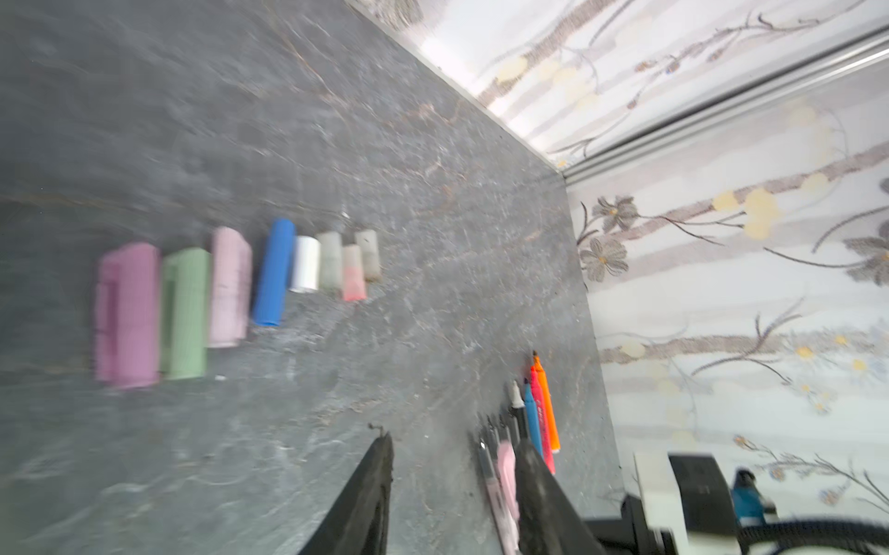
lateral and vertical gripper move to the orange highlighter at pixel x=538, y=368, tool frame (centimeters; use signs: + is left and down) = -12, 20
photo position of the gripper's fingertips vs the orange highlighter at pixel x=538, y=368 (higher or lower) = lower
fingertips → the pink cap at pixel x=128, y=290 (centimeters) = 15
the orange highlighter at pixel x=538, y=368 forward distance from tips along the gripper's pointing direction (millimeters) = 253
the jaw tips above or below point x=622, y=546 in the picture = above
